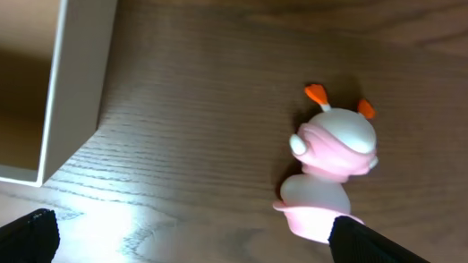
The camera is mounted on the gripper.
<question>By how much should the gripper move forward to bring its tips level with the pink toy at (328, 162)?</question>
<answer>114 millimeters</answer>
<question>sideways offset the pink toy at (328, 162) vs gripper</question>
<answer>101 millimeters to the right</answer>
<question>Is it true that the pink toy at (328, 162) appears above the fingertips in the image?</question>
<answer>yes</answer>
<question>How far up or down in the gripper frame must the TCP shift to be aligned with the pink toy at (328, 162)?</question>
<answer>40 millimeters down</answer>
